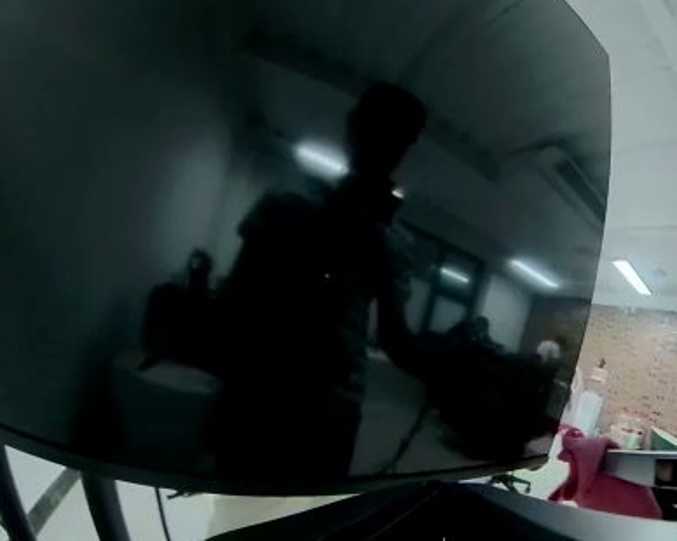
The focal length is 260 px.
the point at column 620, row 154 camera distance = 1.24 m
the point at column 595, row 344 camera distance = 2.64 m
the point at column 618, row 472 camera distance = 0.10 m
the point at column 634, row 236 camera distance = 1.77 m
the point at column 625, row 407 camera distance = 1.79 m
